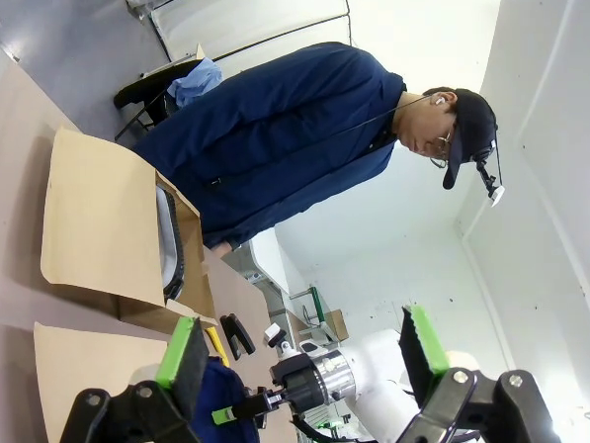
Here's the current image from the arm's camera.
Q: From the camera, how far is point (107, 56)?
A) 187.2 centimeters
B) 317.6 centimeters
A: A)
Q: Quick one: depth of point (365, 400)?
A) 83.3 centimeters
B) 54.2 centimeters
C) 35.2 centimeters
D) 22.9 centimeters
A: B)
Q: Please report how much more distance separates the camera from point (523, 208) than from point (181, 200).
A) 272.1 centimeters
B) 176.1 centimeters
A: B)
Q: Please estimate how far point (107, 56) lies from point (226, 93).
A) 107.8 centimeters
B) 67.3 centimeters
C) 276.8 centimeters
D) 172.8 centimeters
A: D)
Q: Depth to point (412, 4), please.
A) 241.0 centimeters
B) 165.5 centimeters
A: A)
Q: Relative to the camera, is point (226, 93) nearer than point (151, 253)?
A) Yes
B) No
A: B)
Q: What is the direct line distance between point (151, 253) and point (181, 200)?
A) 42.0 centimeters
B) 78.2 centimeters
C) 22.6 centimeters
A: C)
Q: Point (365, 400) to point (412, 4), how far?
A) 289.2 centimeters
B) 82.1 centimeters
C) 154.1 centimeters
A: A)
